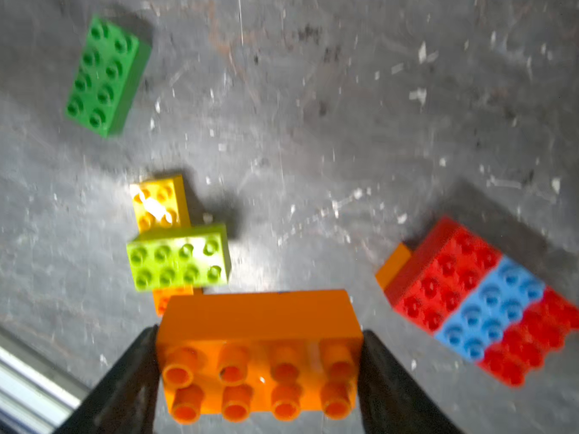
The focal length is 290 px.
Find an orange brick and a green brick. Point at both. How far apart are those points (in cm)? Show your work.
Orange brick: pixel (266, 351), depth ~ 8.5 cm
Green brick: pixel (116, 53), depth ~ 18.0 cm
Gap across the image ~ 15.3 cm
Depth gap = 18.0 - 8.5 = 9.5 cm
Straight-line distance = sqrt(gap across the image**2 + depth gap**2) = sqrt(15.3**2 + 9.5**2) = 18.0 cm
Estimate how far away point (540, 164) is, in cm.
19.4
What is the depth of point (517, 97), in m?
0.186
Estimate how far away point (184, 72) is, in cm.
19.8
